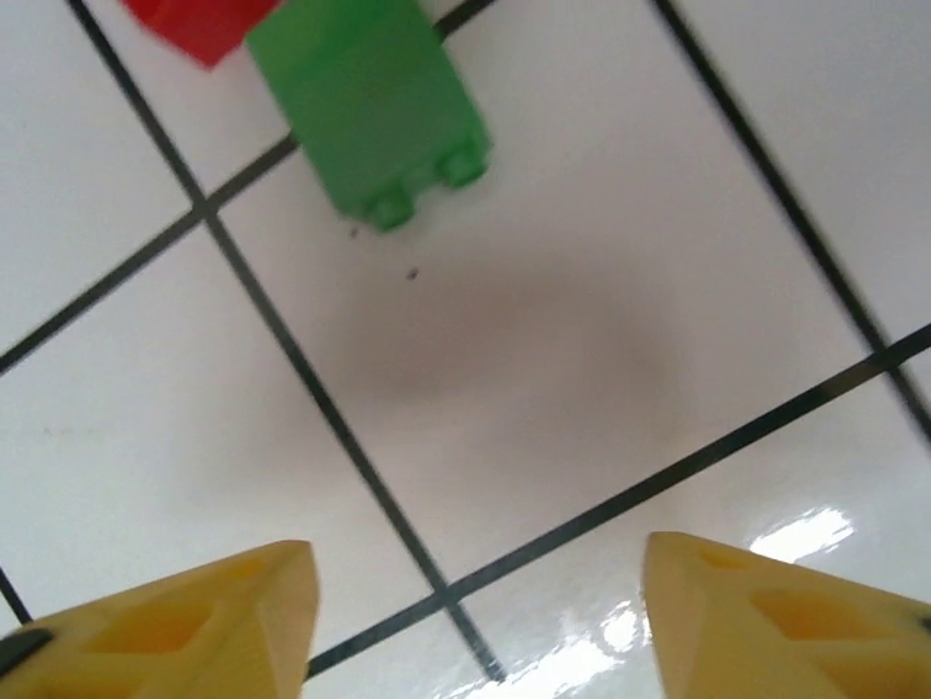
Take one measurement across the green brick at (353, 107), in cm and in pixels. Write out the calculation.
Actual size ≈ 3.1 cm
Opposite edges: (297, 138), (447, 57)
Apparent size = √((447 − 297)² + (138 − 57)²) = 170 px
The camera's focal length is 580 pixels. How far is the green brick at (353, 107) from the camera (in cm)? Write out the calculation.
Distance = focal length × actual size ÷ apparent size = 580 × 3.1 ÷ 170 = 10.6 cm
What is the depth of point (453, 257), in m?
0.118
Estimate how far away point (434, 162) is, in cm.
10.6
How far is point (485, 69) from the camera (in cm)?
11.3
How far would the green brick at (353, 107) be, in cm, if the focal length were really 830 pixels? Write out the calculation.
Distance = focal length × actual size ÷ apparent size = 830 × 3.1 ÷ 170 = 15.1 cm
